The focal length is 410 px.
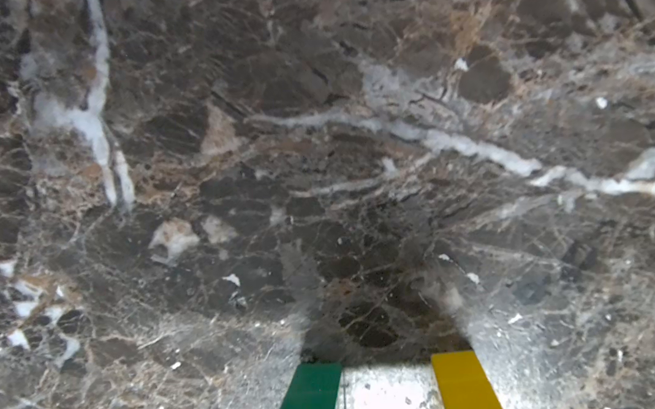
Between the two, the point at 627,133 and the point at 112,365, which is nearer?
the point at 627,133

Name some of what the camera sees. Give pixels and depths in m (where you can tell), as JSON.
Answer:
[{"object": "green brick", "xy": [312, 399], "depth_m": 0.120}, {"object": "counter", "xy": [385, 138], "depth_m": 0.133}, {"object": "yellow brick", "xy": [467, 394]}]

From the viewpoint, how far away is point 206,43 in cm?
13.8

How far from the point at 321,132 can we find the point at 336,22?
31 mm

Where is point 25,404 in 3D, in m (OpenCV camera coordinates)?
(-0.104, 0.067, 0.157)

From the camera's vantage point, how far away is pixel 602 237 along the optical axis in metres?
0.13

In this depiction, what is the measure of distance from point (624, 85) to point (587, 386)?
96 mm

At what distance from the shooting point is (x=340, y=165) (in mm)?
136

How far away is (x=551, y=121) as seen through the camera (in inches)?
4.94

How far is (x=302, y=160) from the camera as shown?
137 millimetres

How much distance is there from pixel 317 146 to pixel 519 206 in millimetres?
69

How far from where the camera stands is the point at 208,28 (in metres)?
0.14

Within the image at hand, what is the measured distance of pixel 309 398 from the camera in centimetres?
12.0

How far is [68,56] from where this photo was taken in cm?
14.4

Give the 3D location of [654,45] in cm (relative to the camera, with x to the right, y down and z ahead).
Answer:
(10.3, -4.7, 11.9)

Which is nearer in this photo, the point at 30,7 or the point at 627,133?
the point at 627,133

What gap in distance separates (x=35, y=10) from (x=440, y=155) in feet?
0.43
